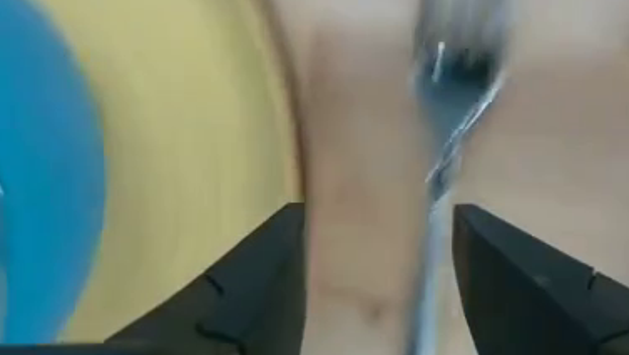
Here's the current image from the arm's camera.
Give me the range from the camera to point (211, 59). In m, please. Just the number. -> 0.17
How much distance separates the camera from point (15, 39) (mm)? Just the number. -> 139
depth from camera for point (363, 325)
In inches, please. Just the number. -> 8
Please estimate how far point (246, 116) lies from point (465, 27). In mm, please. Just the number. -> 72
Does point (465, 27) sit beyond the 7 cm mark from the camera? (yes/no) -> yes
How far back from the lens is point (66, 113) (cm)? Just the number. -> 15
